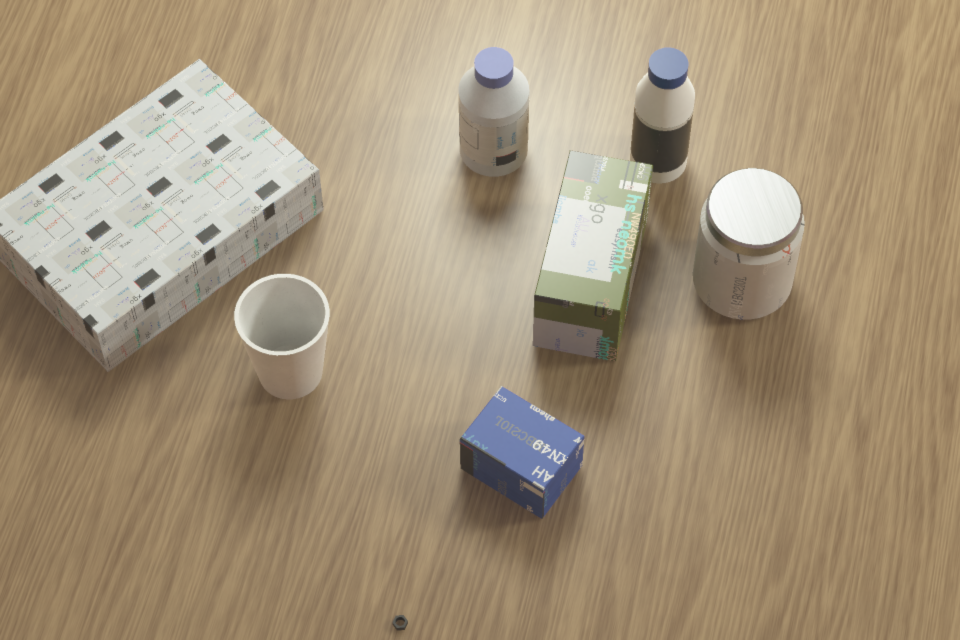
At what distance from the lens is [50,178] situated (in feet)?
5.893

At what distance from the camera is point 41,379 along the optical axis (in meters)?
1.772

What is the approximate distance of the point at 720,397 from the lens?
69.35 inches

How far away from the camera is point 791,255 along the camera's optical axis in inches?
68.22

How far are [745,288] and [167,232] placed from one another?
43.8 centimetres

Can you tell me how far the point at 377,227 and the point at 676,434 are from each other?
0.961ft

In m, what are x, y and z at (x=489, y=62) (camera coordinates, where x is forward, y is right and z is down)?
(1.782, 0.007, -0.196)

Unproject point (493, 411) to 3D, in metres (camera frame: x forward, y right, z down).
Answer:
(1.701, 0.010, 0.067)

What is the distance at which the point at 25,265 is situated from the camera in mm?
1768

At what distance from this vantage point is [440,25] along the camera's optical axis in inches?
76.49

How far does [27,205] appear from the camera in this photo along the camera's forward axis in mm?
1783

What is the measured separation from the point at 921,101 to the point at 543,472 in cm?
48.1

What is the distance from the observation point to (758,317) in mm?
1789

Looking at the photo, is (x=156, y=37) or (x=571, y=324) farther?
(x=156, y=37)

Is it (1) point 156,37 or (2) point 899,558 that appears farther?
(1) point 156,37

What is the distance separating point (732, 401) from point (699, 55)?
325 millimetres

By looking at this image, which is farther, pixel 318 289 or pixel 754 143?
pixel 754 143
